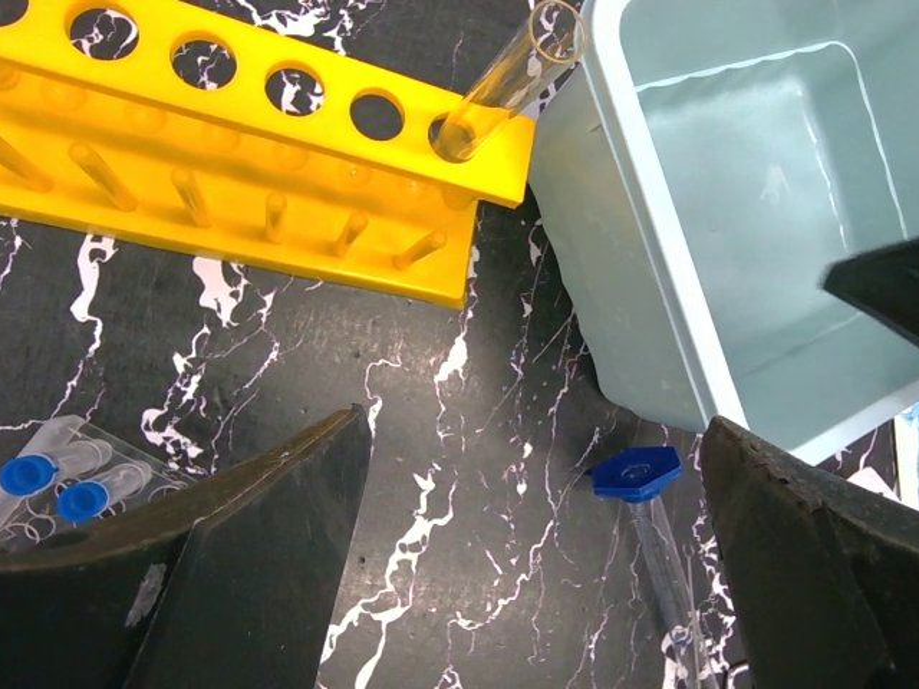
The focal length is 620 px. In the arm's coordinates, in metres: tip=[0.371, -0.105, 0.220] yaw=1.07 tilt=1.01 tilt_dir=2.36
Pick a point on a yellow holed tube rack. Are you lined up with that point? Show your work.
Yellow holed tube rack: at (84, 121)
Going straight down, the gripper lands at: (385, 408)
Gap right in the image ≈ -0.139 m
Gap up in the image ≈ 0.128 m
Image right, in the arm's axes = (cos(yaw), sin(yaw)) = (cos(1.07), sin(1.07)) = (0.480, 0.877)
Image up, in the arm's axes = (-sin(yaw), cos(yaw)) = (-0.877, 0.480)
Move = gap right * image right + gap up * image up = -0.139 * (0.480, 0.877) + 0.128 * (-0.877, 0.480) = (-0.179, -0.060) m
Goal = tip + move = (0.371, -0.105) + (-0.179, -0.060) = (0.192, -0.165) m
Length of the move = sqrt((-0.179)^2 + (-0.060)^2) = 0.189 m
Lined up (within 0.02 m)? 0.189 >= 0.02, so no
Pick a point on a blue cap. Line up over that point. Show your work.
Blue cap: at (642, 470)
Going straight down, the gripper lands at: (385, 408)
Gap right in the image ≈ 0.141 m
Gap up in the image ≈ -0.036 m
Image right, in the arm's axes = (cos(yaw), sin(yaw)) = (cos(1.07), sin(1.07)) = (0.480, 0.877)
Image up, in the arm's axes = (-sin(yaw), cos(yaw)) = (-0.877, 0.480)
Move = gap right * image right + gap up * image up = 0.141 * (0.480, 0.877) + (-0.036) * (-0.877, 0.480) = (0.099, 0.106) m
Goal = tip + move = (0.371, -0.105) + (0.099, 0.106) = (0.470, 0.001) m
Length of the move = sqrt(0.099^2 + 0.106^2) = 0.145 m
Lined up before the move (within 0.02 m)? 0.145 >= 0.02, so no
